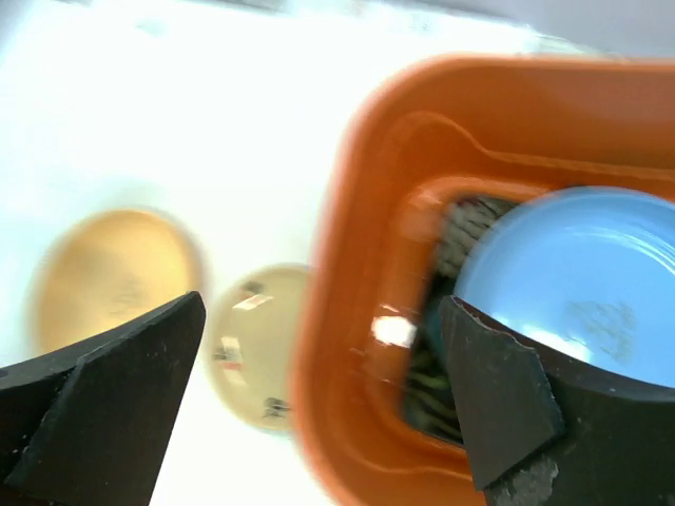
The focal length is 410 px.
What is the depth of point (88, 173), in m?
0.532
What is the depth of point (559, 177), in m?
0.345
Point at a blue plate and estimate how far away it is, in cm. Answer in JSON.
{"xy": [573, 269], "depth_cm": 29.6}
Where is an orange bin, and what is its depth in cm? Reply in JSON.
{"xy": [509, 129], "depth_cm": 30.5}
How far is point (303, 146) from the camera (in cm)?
46.6
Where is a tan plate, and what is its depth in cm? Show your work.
Location: (251, 337)
Opposite edges: (243, 419), (263, 270)
Size in the image = √((263 - 243)² + (419 - 270)²) = 150 px
Actual size ≈ 14.5 cm
Depth = focal length · actual size / size in the image = 410 · 14.5 / 150 = 39.6 cm
